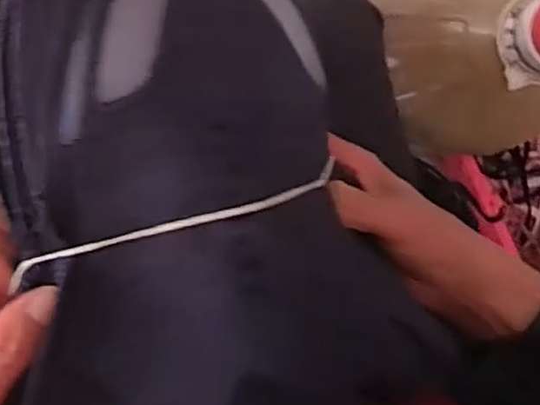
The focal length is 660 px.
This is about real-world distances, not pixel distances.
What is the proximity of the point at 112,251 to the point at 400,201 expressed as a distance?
183 mm

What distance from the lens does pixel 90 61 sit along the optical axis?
0.815ft

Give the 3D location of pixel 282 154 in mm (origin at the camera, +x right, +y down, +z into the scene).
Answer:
(5, -23, 308)

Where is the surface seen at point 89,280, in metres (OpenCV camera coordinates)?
(-0.069, 0.030, 0.246)

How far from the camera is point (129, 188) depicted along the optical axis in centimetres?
25.4

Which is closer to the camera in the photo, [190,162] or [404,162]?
[190,162]

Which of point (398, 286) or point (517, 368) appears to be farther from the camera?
point (517, 368)

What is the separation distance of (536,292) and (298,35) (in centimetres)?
20.2

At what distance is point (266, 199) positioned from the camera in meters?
0.272

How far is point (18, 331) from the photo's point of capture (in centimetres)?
24.3

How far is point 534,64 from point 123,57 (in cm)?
41.2

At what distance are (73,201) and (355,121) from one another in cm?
26.8

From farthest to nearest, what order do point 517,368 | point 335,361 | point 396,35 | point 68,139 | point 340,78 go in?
point 396,35 > point 340,78 > point 517,368 > point 335,361 > point 68,139

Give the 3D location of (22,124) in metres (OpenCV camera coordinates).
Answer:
(-0.097, -0.031, 0.248)

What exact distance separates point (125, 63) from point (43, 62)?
32mm

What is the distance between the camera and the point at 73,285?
0.244 m

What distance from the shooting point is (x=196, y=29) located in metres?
0.278

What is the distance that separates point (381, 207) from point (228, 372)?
0.147m

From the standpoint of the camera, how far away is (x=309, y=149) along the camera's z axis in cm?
33.4

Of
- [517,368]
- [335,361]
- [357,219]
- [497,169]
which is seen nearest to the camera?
[335,361]

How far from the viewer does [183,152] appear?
260 mm

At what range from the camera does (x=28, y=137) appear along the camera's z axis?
24.7cm

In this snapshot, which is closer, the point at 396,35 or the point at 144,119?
the point at 144,119
